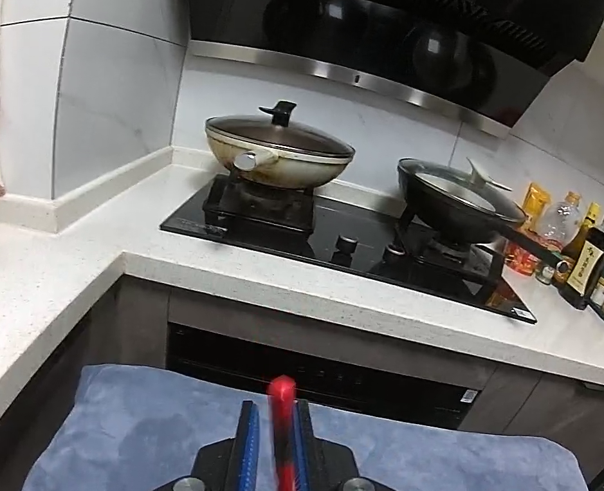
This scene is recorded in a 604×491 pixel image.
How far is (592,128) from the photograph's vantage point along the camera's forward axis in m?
1.00

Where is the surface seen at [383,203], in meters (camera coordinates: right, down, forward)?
(0.231, -0.123, 1.117)

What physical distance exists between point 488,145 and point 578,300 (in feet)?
1.66

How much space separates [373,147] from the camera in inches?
42.75

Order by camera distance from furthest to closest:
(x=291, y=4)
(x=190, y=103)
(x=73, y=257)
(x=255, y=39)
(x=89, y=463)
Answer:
(x=190, y=103), (x=255, y=39), (x=291, y=4), (x=73, y=257), (x=89, y=463)

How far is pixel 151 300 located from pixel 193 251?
109 mm

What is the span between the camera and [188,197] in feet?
2.81

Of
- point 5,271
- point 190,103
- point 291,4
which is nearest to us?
point 5,271

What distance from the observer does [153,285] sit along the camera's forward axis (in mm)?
602

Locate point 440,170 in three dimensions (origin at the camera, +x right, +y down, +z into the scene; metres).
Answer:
(0.332, -0.188, 0.901)

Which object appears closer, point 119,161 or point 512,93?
point 119,161

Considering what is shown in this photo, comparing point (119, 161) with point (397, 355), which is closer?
point (397, 355)

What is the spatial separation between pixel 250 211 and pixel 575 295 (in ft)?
2.90

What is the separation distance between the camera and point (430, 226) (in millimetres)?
852

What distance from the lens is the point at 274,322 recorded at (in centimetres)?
62.0

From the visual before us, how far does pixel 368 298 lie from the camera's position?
0.62 metres

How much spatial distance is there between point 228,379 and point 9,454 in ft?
1.38

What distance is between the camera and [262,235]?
0.73 metres

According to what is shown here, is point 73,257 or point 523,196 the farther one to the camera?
point 523,196

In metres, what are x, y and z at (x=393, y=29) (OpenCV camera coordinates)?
(0.223, -0.523, 0.830)

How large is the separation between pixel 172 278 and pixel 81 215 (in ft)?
0.76

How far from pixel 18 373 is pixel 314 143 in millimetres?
642

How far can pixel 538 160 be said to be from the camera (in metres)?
1.06
